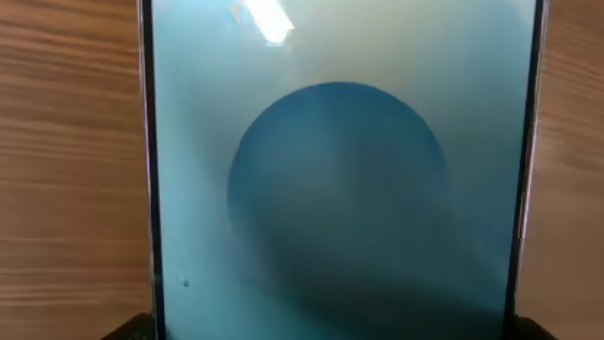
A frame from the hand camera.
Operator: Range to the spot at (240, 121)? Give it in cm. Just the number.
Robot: 8.1
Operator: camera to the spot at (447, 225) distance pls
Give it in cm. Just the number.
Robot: 8.1
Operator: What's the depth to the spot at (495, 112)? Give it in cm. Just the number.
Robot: 7.8
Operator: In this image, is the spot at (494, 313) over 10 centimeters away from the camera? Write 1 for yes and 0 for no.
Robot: 0
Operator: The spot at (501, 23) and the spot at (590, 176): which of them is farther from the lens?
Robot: spot at (590, 176)
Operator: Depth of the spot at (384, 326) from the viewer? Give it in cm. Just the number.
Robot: 8.5
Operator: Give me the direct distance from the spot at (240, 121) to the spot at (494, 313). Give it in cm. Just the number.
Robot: 5.8
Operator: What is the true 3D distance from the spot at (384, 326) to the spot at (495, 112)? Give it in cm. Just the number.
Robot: 4.3
